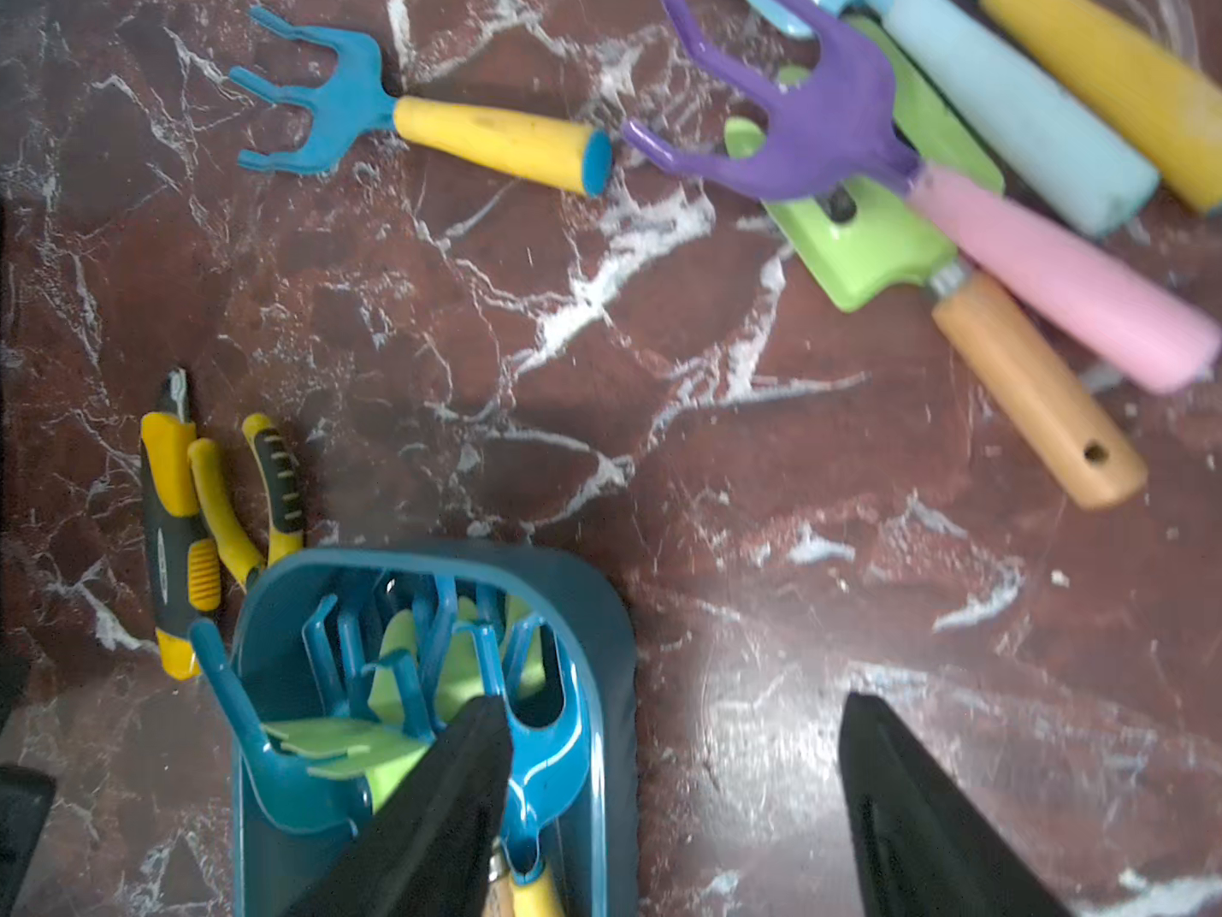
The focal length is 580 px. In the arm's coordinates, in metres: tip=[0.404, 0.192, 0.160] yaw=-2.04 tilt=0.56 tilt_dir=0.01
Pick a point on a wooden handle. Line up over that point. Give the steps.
Wooden handle: pixel (1024, 373)
Spot straight below the gripper: (774, 539)
Error right in the image ≈ 0.085 m
Error up in the image ≈ 0.061 m
Image right, in the arm's axes = (cos(yaw), sin(yaw)) = (cos(-2.04), sin(-2.04)) = (-0.452, -0.892)
Image up, in the arm's axes = (-sin(yaw), cos(yaw)) = (0.892, -0.452)
Move = error right × image right + error up × image up = 0.085 × (-0.452, -0.892) + 0.061 × (0.892, -0.452) = (0.016, -0.103) m
Target = tip + move = (0.404, 0.192) + (0.016, -0.103) = (0.420, 0.089) m
Distance to move = √(0.016² + (-0.103)²) = 0.104 m
Lined up before the move (within 0.02 m)? 0.104 ≥ 0.02, so no
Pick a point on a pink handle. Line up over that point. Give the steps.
Pink handle: pixel (1070, 281)
Spot straight below the gripper: (774, 539)
Error right in the image ≈ 0.097 m
Error up in the image ≈ 0.087 m
Image right, in the arm's axes = (cos(yaw), sin(yaw)) = (cos(-2.04), sin(-2.04)) = (-0.452, -0.892)
Image up, in the arm's axes = (-sin(yaw), cos(yaw)) = (0.892, -0.452)
Move = error right × image right + error up × image up = 0.097 × (-0.452, -0.892) + 0.087 × (0.892, -0.452) = (0.034, -0.126) m
Target = tip + move = (0.404, 0.192) + (0.034, -0.126) = (0.438, 0.066) m
Distance to move = √(0.034² + (-0.126)²) = 0.131 m
Lined up before the move (within 0.02 m)? 0.131 ≥ 0.02, so no
